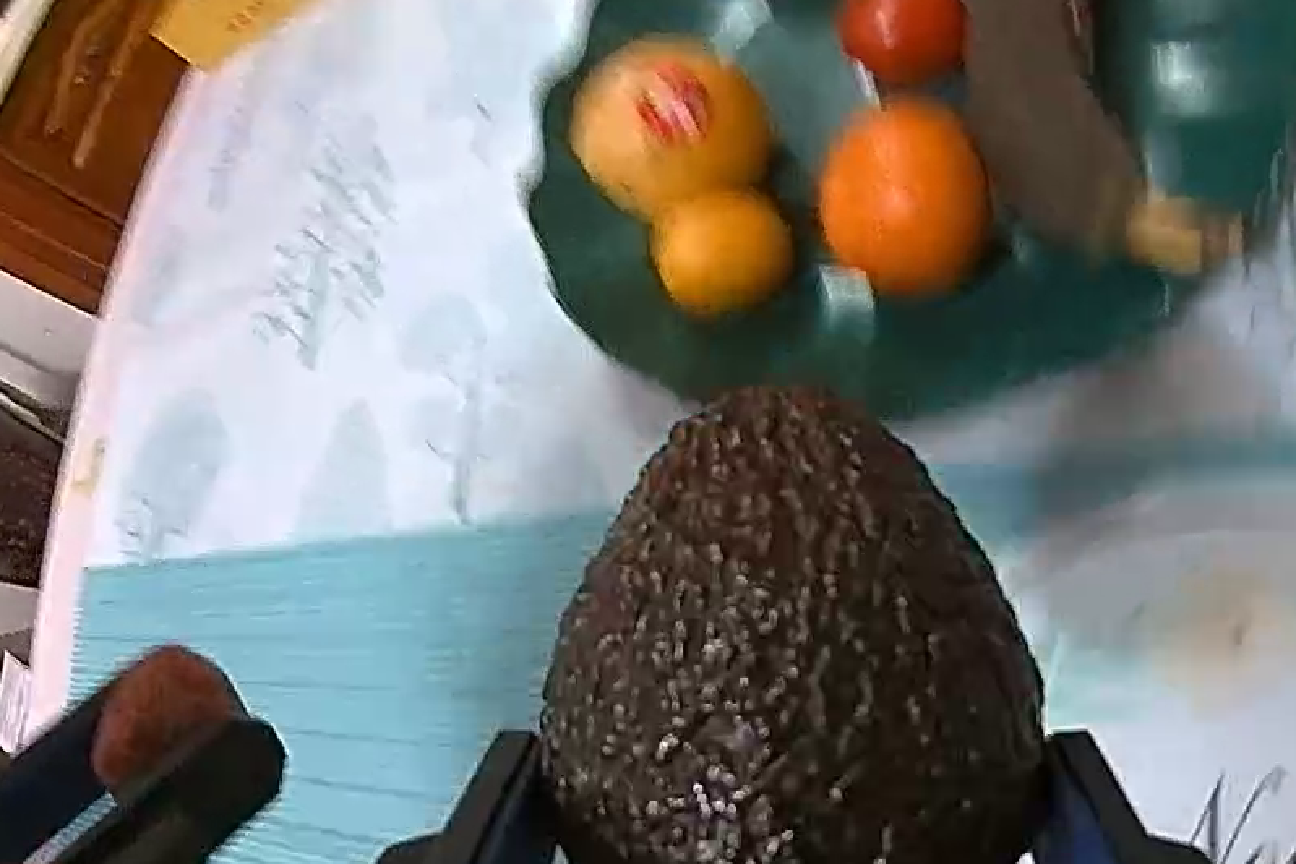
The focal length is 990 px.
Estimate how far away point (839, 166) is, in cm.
23.6
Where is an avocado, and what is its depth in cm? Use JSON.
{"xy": [792, 688], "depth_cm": 8.9}
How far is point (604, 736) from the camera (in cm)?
9.9
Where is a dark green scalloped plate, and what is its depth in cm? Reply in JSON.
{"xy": [1207, 36], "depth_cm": 23.3}
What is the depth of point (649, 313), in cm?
27.4
